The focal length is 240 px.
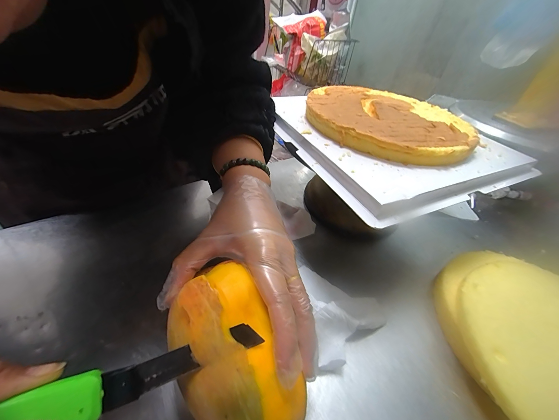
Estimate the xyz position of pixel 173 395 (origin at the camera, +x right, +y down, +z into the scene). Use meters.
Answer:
(-0.098, 0.172, 0.223)

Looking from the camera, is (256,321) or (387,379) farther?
(387,379)

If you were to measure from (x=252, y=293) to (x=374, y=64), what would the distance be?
124.9cm

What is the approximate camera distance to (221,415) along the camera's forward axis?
0.521 feet

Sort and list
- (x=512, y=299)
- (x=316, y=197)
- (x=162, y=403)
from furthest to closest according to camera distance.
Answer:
(x=316, y=197) > (x=512, y=299) > (x=162, y=403)

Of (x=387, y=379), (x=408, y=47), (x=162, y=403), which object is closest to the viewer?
(x=162, y=403)

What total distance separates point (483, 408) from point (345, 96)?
1.387 feet

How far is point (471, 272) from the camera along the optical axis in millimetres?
320

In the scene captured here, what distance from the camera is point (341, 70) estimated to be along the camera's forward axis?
1135mm

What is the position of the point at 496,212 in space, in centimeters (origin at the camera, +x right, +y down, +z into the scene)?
(45.9, 0.5, 50.9)

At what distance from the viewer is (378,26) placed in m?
1.046

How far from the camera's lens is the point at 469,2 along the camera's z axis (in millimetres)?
832

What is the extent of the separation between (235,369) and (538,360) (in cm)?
31.0

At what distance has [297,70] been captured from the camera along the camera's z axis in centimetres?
110.0

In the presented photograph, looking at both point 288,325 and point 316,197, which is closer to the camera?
point 288,325

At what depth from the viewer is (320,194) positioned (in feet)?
1.469

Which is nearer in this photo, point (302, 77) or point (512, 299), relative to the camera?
point (512, 299)

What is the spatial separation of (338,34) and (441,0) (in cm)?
37.9

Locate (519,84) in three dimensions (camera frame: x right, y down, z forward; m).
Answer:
(0.695, -0.362, 0.697)

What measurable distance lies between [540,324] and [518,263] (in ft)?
0.329

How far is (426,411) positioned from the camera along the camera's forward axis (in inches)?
9.35

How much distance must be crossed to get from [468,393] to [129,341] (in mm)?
361

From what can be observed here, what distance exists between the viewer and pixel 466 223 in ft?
1.550
